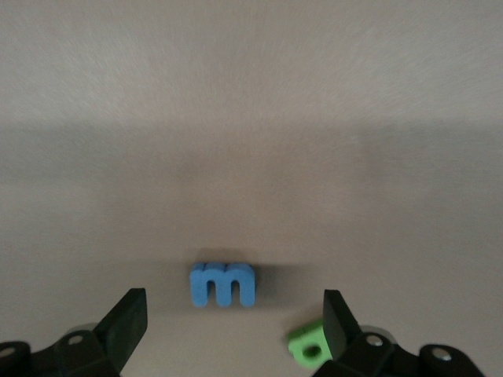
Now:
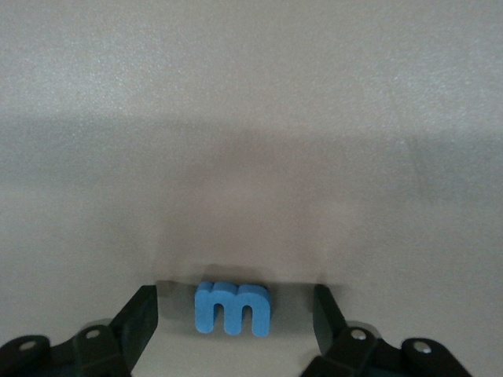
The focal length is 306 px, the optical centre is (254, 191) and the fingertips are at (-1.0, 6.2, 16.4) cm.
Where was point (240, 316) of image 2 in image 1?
[229, 290]
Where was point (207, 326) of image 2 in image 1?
[202, 300]
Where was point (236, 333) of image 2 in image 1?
[226, 305]
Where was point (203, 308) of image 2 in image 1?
[198, 285]
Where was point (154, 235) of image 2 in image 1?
[152, 226]
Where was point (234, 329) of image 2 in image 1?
[225, 301]
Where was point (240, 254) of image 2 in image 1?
[227, 237]
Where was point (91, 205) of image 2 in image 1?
[96, 203]
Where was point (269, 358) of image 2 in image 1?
[257, 324]
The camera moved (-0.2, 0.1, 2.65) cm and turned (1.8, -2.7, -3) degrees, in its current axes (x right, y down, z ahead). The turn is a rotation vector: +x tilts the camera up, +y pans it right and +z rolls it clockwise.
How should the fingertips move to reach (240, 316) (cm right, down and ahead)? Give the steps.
Match in image 1: (229, 290)
Lens distortion: small
With the camera's turn undone = (229, 290) rotated by (-1.8, 2.7, 3) degrees = (238, 299)
Disparity in y = 299 − 316 = -17 px
Pixels from centre = 299 − 191 = 108 px
Depth = (focal length × move down − pixels from centre × move ahead) ÷ disparity = (306 × 0.1 − 108 × 2.65) ÷ (-17) = (30.6 − 286.2) ÷ (-17) = -255.6 ÷ (-17) = 15.0 cm
Right of the camera = (x − centre x) × depth ÷ focal length = (240 − 254) × 15.0 ÷ 306 = -0.7 cm
Down from the camera = (y − centre y) × depth ÷ focal length = (316 − 191) × 15.0 ÷ 306 = 6.1 cm
Offset = (right, down, depth) − fingertips = (-0.7, 6.1, 15.0) − (-1.0, 6.2, 16.4) = (0.3, -0.1, -1.4) cm
If I closed now, would that point be between the fingertips? yes
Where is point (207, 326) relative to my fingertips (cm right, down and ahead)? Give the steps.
Match in image 1: (202, 300)
Lens distortion: small
With the camera's turn undone = (202, 300) rotated by (-1.8, 2.7, 3) degrees = (210, 308)
Disparity in y = 308 − 326 = -18 px
Pixels from centre = 308 − 191 = 117 px
Depth = (focal length × move down − pixels from centre × move ahead) ÷ disparity = (306 × 0.1 − 117 × 2.65) ÷ (-18) = (30.6 − 310.05) ÷ (-18) = -279.45 ÷ (-18) = 15.5 cm
Right of the camera = (x − centre x) × depth ÷ focal length = (207 − 254) × 15.5 ÷ 306 = -2.4 cm
Down from the camera = (y − centre y) × depth ÷ focal length = (326 − 191) × 15.5 ÷ 306 = 6.8 cm
Offset = (right, down, depth) − fingertips = (-2.4, 6.8, 15.5) − (-1.0, 6.2, 16.4) = (-1.4, 0.6, -0.9) cm
If I closed now, would that point be between the fingertips? yes
